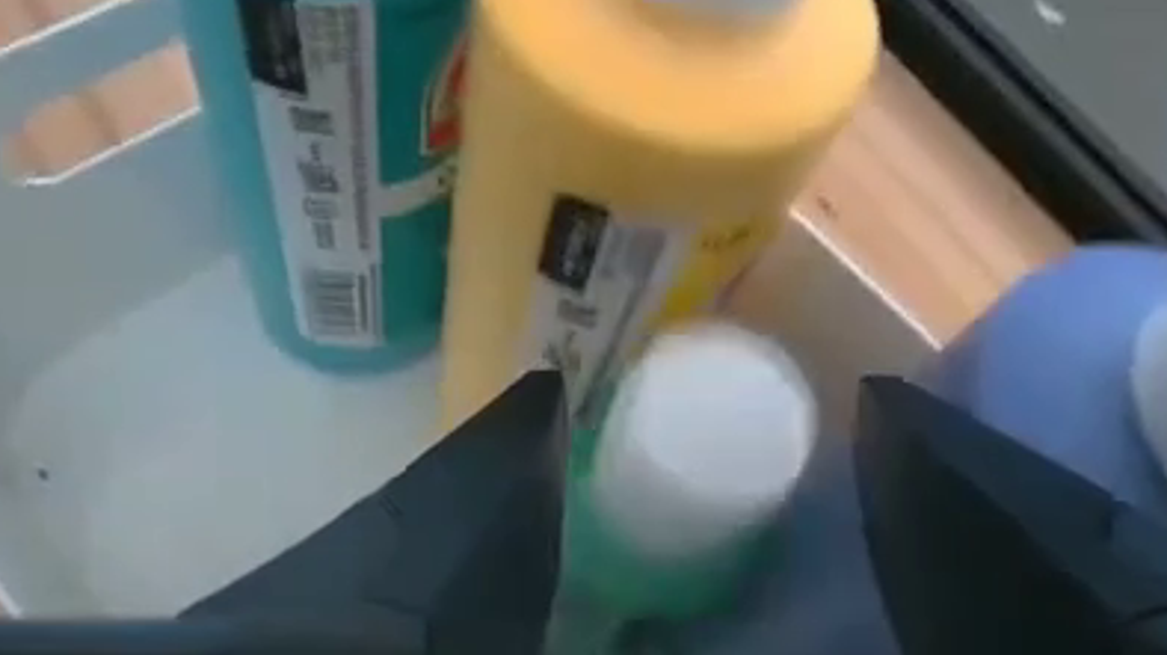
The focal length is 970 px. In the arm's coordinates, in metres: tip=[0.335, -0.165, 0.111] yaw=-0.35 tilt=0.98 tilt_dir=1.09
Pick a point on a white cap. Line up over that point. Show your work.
White cap: at (697, 425)
Spot straight below the gripper: (708, 498)
Error right in the picture ≈ -0.001 m
Error up in the picture ≈ 0.008 m
Picture right, in the arm's axes = (cos(yaw), sin(yaw)) = (cos(-0.35), sin(-0.35)) = (0.939, -0.343)
Picture up, in the arm's axes = (-sin(yaw), cos(yaw)) = (0.343, 0.939)
Move = error right · picture right + error up · picture up = -0.001 · (0.939, -0.343) + 0.008 · (0.343, 0.939) = (0.002, 0.008) m
New position = tip + move = (0.335, -0.165) + (0.002, 0.008) = (0.337, -0.157) m
Length of the move = √(0.002² + 0.008²) = 0.008 m
Lined up already (within 0.02 m)? 0.008 < 0.02, so yes
